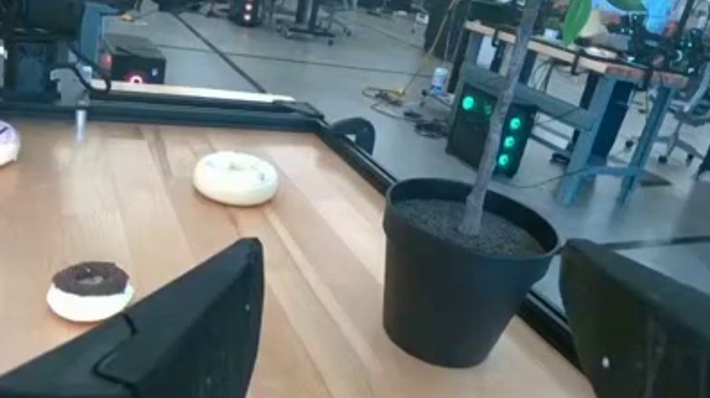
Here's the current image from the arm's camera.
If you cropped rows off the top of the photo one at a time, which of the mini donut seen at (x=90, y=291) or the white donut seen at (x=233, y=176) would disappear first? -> The white donut
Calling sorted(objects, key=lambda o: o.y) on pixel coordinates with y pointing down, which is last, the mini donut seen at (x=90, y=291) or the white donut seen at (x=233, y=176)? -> The mini donut
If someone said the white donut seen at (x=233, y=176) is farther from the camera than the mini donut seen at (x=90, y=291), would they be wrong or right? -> Right
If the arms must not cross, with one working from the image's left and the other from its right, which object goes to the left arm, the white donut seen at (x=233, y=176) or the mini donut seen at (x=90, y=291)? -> The mini donut
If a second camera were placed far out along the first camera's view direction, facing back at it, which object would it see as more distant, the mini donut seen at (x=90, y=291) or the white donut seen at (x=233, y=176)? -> The mini donut
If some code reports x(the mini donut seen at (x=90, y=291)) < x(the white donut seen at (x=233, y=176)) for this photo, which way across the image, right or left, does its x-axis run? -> Right
